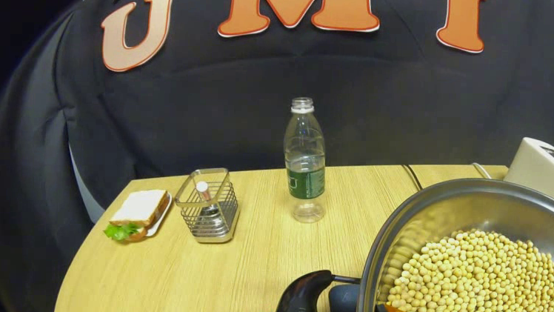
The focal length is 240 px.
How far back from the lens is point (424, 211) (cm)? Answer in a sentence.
The distance between the lens and point (424, 211) is 14.4 cm.
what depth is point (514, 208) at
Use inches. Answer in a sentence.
Point (514, 208) appears at a camera distance of 5.3 in.
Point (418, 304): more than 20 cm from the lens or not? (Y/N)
N.
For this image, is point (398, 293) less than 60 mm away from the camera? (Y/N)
N.
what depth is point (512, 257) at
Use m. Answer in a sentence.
From the viewpoint of this photo, point (512, 257) is 0.120 m away.
